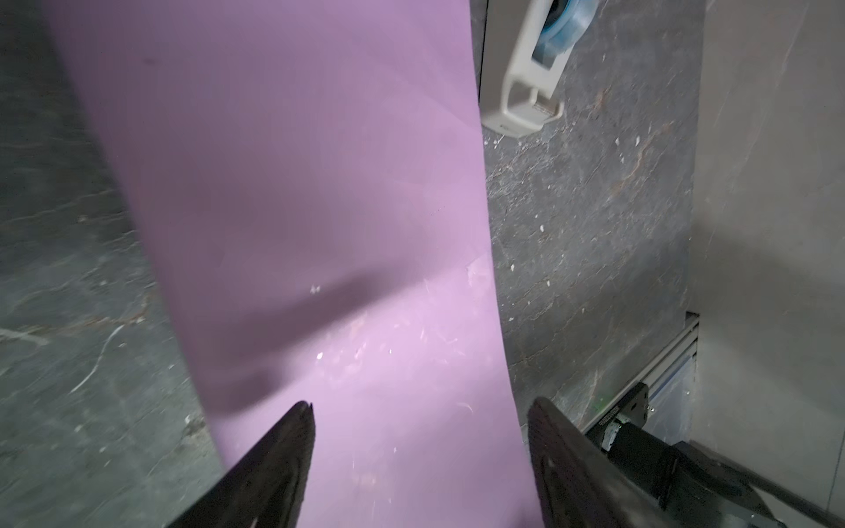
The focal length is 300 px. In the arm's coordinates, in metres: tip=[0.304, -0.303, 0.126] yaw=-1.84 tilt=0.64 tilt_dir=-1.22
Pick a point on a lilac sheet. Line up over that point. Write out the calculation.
Lilac sheet: pixel (297, 183)
Spot straight below the gripper: (373, 368)
Error right in the image: about -0.028 m
Error up in the image: about 0.070 m
Image right, in the arm's axes = (cos(yaw), sin(yaw)) = (cos(-1.84), sin(-1.84)) = (-0.266, -0.964)
Image up, in the arm's axes = (-sin(yaw), cos(yaw)) = (0.964, -0.266)
Move = error right * image right + error up * image up = -0.028 * (-0.266, -0.964) + 0.070 * (0.964, -0.266) = (0.075, 0.008) m
Goal = tip + move = (0.304, -0.303) + (0.075, 0.008) = (0.379, -0.295) m
Length of the move = sqrt(0.075^2 + 0.008^2) = 0.075 m
Already lined up (within 0.02 m)? 0.075 >= 0.02, so no
